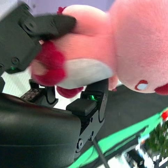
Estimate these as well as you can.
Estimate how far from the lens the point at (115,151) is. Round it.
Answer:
110 centimeters
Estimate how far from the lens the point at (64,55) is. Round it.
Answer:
9 centimeters
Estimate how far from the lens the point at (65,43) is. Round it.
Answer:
9 centimeters
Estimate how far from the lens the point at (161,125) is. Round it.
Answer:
353 centimeters
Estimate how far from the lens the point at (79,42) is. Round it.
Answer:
9 centimeters
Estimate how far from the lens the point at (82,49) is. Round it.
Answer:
9 centimeters
